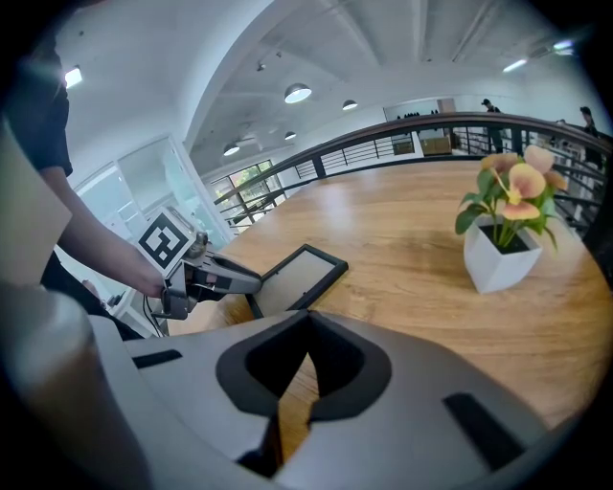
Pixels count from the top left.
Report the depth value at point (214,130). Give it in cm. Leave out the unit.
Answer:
307.4
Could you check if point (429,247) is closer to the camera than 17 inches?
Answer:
yes
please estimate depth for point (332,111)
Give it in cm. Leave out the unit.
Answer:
404.0
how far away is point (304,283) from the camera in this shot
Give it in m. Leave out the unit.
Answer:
0.215
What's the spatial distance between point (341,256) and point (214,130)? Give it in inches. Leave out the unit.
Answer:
199.4
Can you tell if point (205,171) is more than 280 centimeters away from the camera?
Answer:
yes
